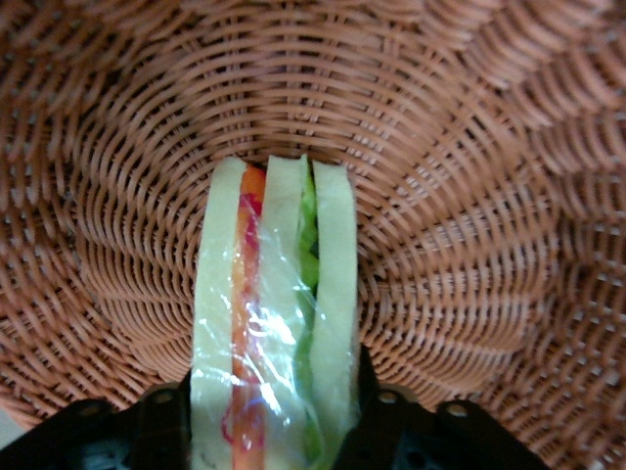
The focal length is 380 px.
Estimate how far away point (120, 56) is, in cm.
13.2
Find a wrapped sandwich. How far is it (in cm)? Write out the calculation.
Position in the image: (274, 323)
Edge pixels: (195, 312), (357, 312)
Size in the image = 357 − 195 = 162 px
Physical size ≈ 4.7 cm
Distance = focal length × physical size / size in the image = 380 × 4.7 / 162 = 11.0 cm
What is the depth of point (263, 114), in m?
0.136
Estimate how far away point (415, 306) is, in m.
0.164
